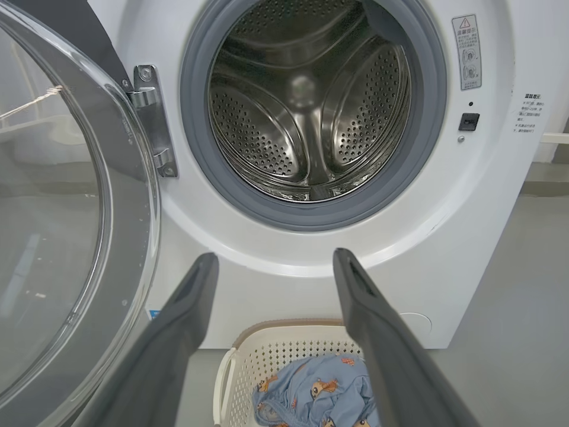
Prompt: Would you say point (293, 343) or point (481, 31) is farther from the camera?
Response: point (293, 343)

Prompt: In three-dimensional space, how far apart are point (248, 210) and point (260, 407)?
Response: approximately 32.1 cm

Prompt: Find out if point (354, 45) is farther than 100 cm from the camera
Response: no

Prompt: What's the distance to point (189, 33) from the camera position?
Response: approximately 30.8 cm

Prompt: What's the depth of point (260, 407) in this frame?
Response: approximately 47.5 cm

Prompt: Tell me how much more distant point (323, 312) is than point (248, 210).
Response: approximately 8.4 cm

